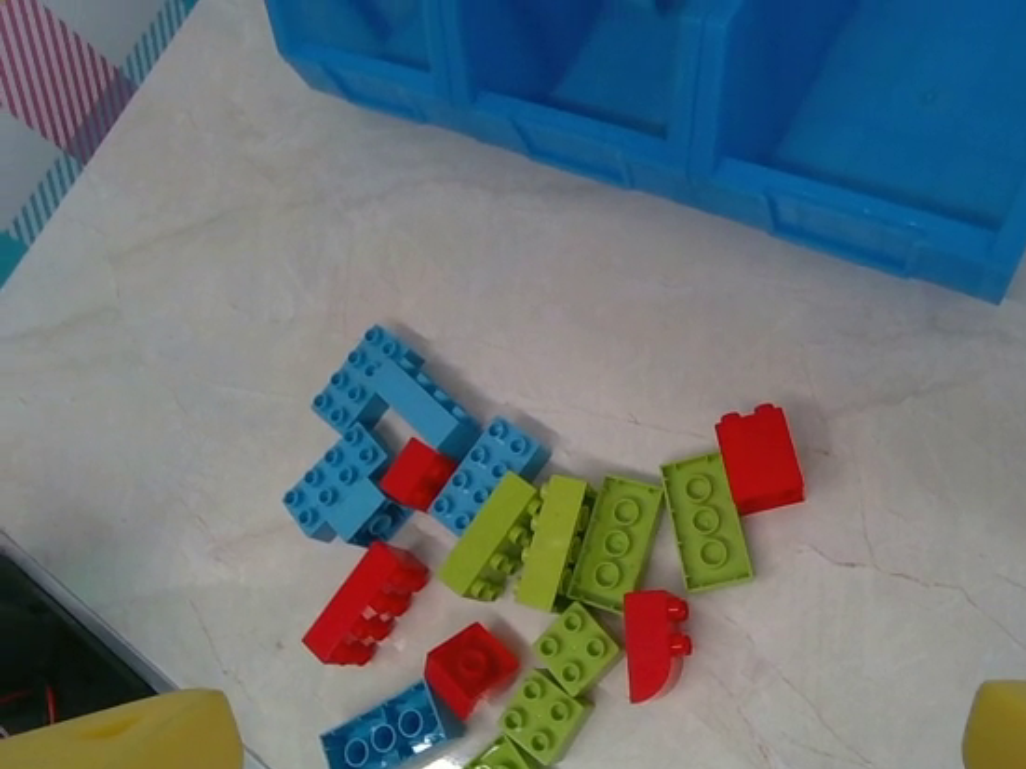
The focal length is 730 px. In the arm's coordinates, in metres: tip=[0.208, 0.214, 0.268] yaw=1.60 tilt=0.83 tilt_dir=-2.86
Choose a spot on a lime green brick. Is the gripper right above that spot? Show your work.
Lime green brick: pixel (714, 548)
Going straight down, the gripper lands at: (749, 711)
Gap right in the picture: about -0.010 m
Gap up in the picture: about 0.073 m
Picture right, in the arm's axes = (cos(yaw), sin(yaw)) = (cos(1.60), sin(1.60)) = (-0.029, 1.000)
Picture up, in the arm's axes = (-sin(yaw), cos(yaw)) = (-1.000, -0.029)
Move = gap right * picture right + gap up * picture up = -0.010 * (-0.029, 1.000) + 0.073 * (-1.000, -0.029) = (-0.073, -0.012) m
New position = tip + move = (0.208, 0.214) + (-0.073, -0.012) = (0.135, 0.202) m
Distance to move = sqrt((-0.073)^2 + (-0.012)^2) = 0.074 m
Lined up (within 0.02 m)? 0.074 >= 0.02, so no
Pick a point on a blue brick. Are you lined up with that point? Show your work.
Blue brick: pixel (382, 742)
Going straight down, the gripper lands at: (749, 711)
Gap right in the picture: about -0.176 m
Gap up in the picture: about -0.014 m
Picture right, in the arm's axes = (cos(yaw), sin(yaw)) = (cos(1.60), sin(1.60)) = (-0.029, 1.000)
Picture up, in the arm's axes = (-sin(yaw), cos(yaw)) = (-1.000, -0.029)
Move = gap right * picture right + gap up * picture up = -0.176 * (-0.029, 1.000) + (-0.014) * (-1.000, -0.029) = (0.019, -0.176) m
New position = tip + move = (0.208, 0.214) + (0.019, -0.176) = (0.227, 0.038) m
Distance to move = sqrt(0.019^2 + (-0.176)^2) = 0.177 m
Lined up (within 0.02 m)? 0.177 >= 0.02, so no
